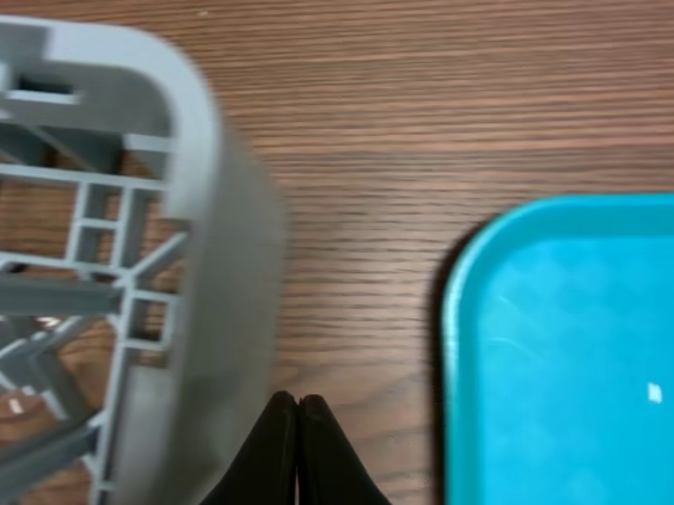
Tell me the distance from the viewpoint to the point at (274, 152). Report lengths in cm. Somewhere near 19.9 cm.
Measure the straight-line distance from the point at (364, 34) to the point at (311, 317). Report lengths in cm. Roughly 12.8 cm.
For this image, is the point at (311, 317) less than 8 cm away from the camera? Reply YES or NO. NO.
